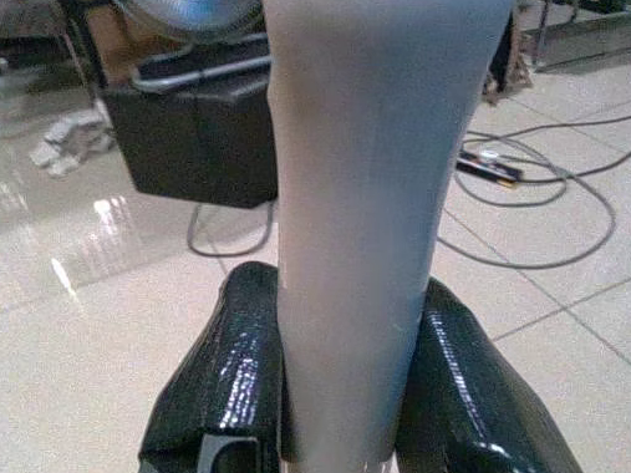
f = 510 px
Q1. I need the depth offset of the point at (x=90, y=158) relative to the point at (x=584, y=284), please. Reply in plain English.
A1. The gap is 0.48 metres.

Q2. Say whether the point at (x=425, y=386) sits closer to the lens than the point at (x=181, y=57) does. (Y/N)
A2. Y.

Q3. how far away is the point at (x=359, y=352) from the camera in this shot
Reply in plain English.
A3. Somewhere near 0.07 metres.

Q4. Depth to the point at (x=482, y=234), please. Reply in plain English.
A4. It's 1.04 metres away.

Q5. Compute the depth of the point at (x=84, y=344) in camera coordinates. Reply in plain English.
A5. The depth is 0.89 metres.

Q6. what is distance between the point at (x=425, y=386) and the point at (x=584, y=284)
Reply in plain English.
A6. They're about 0.98 metres apart.

